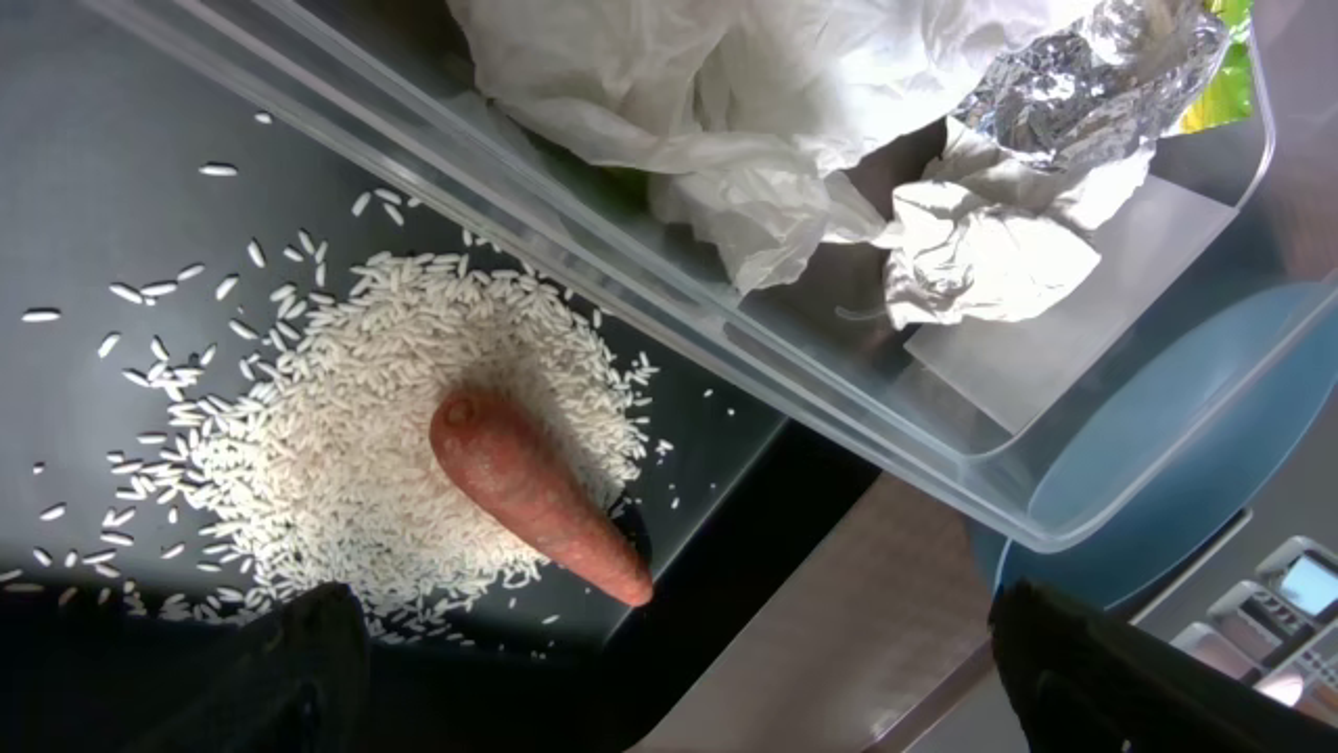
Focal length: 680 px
the carrot at x=498, y=461 grasp width (inches) = 0.9
the carrot at x=498, y=461 depth estimate (inches) = 7.1
